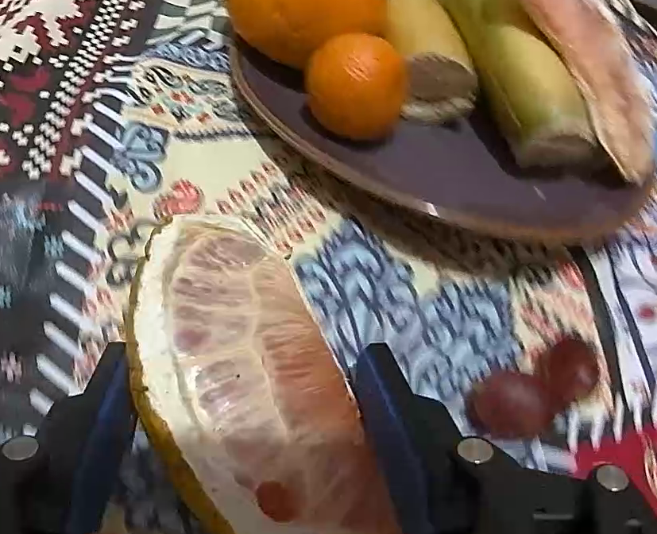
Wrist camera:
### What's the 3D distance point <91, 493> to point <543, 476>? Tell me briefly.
~77 mm

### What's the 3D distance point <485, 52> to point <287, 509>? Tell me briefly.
~168 mm

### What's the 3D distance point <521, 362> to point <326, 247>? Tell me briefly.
~72 mm

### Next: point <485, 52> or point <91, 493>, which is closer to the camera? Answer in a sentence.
The closer one is point <91, 493>.

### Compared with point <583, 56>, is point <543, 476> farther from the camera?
Nope

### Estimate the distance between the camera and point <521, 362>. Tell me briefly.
145 mm.

